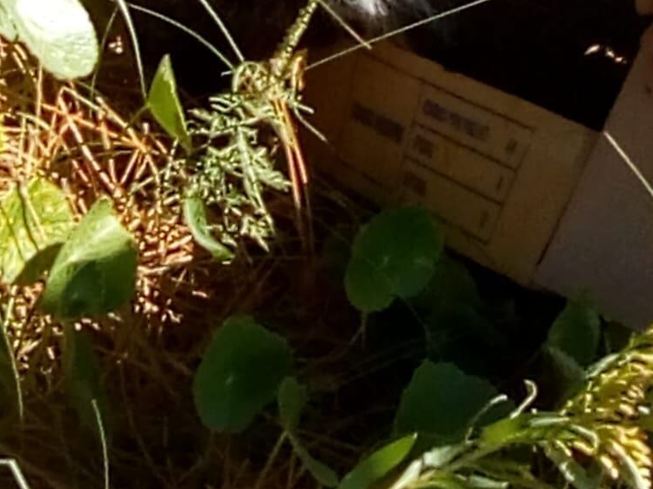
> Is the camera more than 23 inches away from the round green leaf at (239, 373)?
yep
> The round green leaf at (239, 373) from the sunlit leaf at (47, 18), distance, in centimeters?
about 25.2 centimeters
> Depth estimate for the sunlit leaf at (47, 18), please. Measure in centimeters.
about 136.4 centimeters
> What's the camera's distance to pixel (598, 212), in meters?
about 1.282 meters
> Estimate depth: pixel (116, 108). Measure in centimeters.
about 147.3 centimeters
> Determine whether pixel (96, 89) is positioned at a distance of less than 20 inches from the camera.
nope
